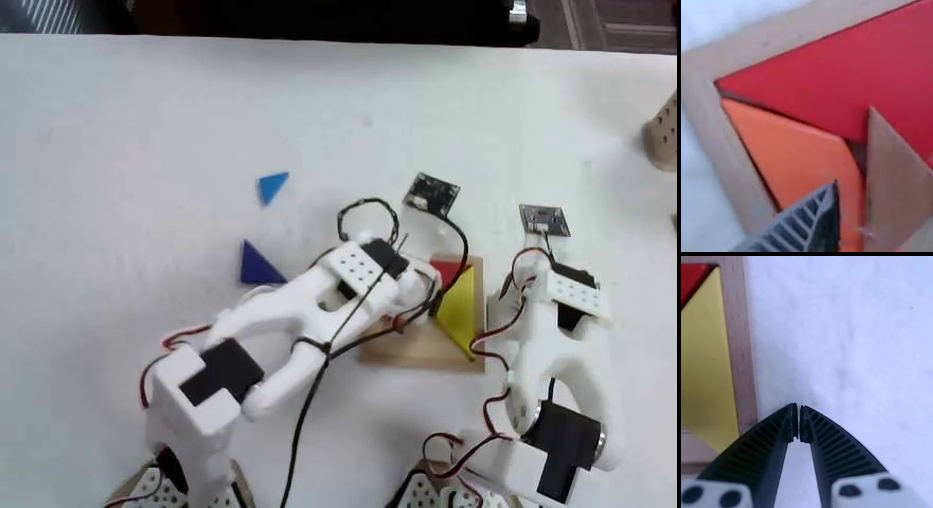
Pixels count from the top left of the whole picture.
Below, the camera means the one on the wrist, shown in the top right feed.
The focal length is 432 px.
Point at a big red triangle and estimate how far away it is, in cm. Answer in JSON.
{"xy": [914, 74], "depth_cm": 12.4}
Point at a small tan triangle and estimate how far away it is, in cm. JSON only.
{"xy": [898, 190], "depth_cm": 12.8}
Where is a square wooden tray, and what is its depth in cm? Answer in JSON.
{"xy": [692, 98], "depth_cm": 12.3}
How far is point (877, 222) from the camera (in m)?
0.131
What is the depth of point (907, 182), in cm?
12.7
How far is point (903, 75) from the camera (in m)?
0.124
